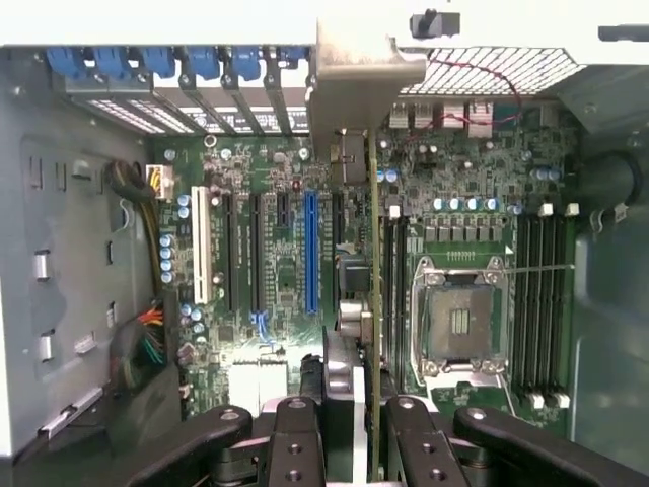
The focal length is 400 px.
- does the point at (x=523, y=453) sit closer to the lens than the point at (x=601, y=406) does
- yes
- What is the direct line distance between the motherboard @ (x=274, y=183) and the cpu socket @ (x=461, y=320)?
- 180 mm
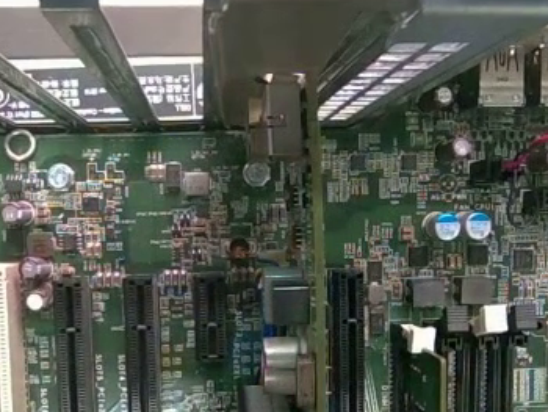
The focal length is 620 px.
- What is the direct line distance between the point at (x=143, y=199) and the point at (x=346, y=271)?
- 64 mm
